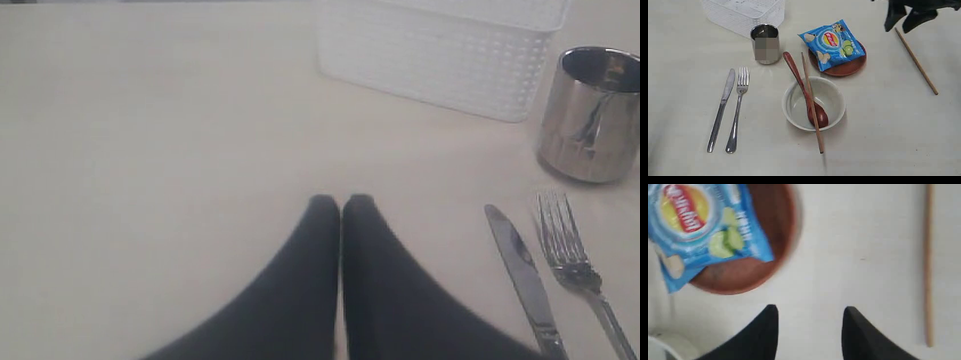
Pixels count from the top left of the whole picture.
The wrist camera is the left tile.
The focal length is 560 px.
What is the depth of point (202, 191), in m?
0.40
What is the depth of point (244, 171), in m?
0.42
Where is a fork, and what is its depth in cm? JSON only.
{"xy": [581, 275], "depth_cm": 34.0}
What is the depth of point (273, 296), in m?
0.08
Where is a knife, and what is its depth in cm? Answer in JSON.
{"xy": [523, 275], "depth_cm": 33.9}
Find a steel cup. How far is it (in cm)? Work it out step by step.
Pixel: (597, 113)
Opposite edges: (574, 180), (618, 49)
Size in pixels = √((618 − 574)² + (180 − 49)²) = 138 px
Physical size ≈ 10.2 cm
Depth = focal length × physical size ÷ size in pixels = 560 × 10.2 ÷ 138 = 41.4 cm
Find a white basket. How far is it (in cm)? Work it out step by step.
Pixel: (438, 47)
Opposite edges: (313, 1), (548, 48)
Size in pixels = √((548 − 313)² + (48 − 1)²) = 240 px
Physical size ≈ 19.7 cm
Depth = focal length × physical size ÷ size in pixels = 560 × 19.7 ÷ 240 = 46.0 cm
